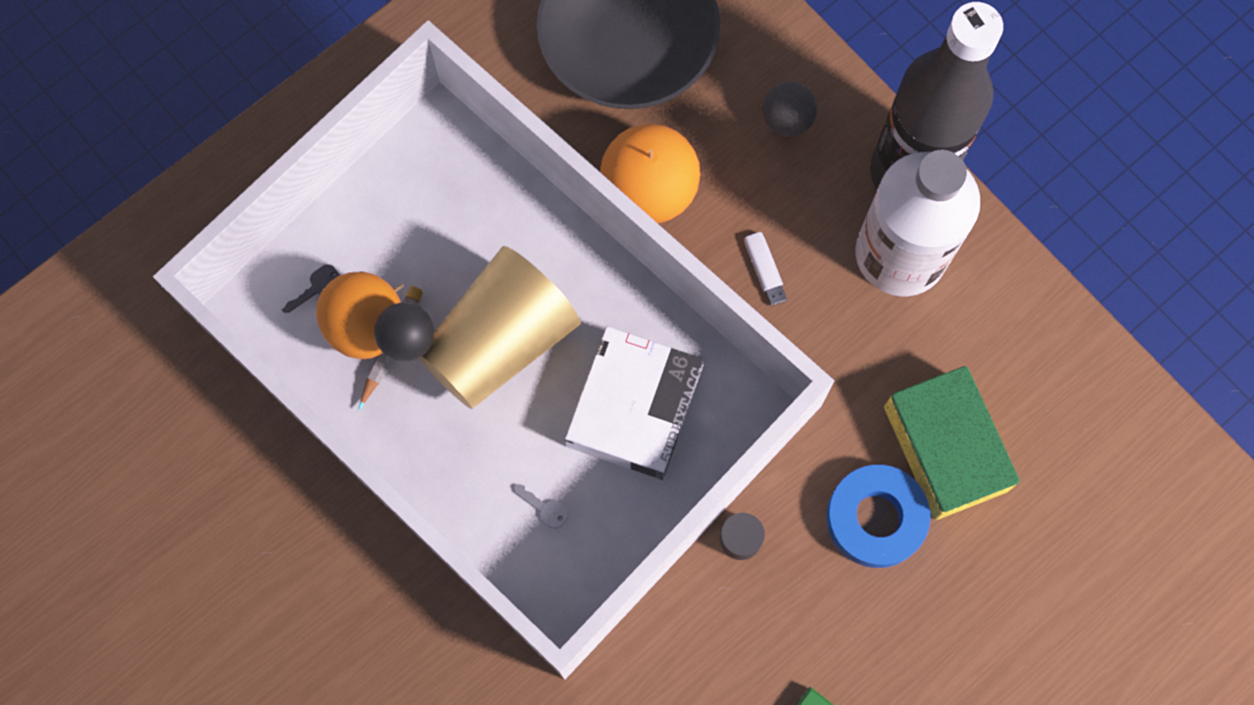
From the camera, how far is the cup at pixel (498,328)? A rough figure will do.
106 cm or so.
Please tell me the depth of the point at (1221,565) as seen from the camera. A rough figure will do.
Close to 109 cm.
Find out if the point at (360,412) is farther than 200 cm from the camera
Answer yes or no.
no
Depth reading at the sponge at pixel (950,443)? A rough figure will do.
Close to 108 cm.
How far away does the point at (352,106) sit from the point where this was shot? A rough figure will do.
About 110 cm from the camera.
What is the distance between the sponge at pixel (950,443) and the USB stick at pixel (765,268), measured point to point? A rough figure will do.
They're about 18 cm apart.
